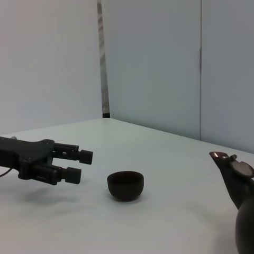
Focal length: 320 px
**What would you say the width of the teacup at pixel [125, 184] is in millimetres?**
48 mm.

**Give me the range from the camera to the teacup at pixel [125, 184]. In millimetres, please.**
422 mm.

